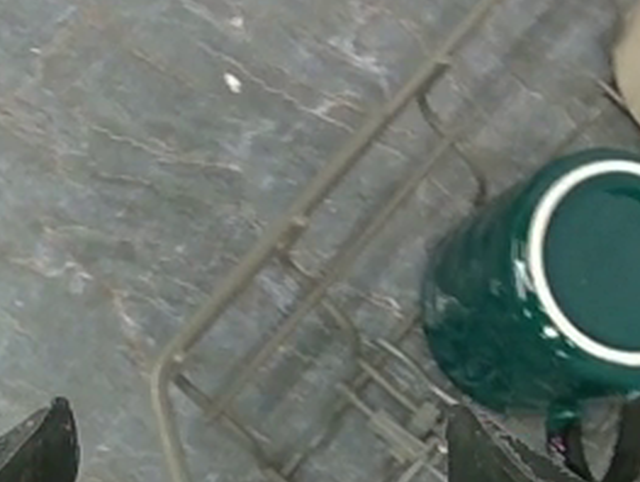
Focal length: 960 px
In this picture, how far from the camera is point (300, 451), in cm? 37.1 cm
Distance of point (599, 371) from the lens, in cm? 30.6 cm
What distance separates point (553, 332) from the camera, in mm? 306 mm
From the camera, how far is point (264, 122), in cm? 40.1 cm
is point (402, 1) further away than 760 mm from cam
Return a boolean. False
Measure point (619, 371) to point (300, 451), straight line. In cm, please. 12.9 cm
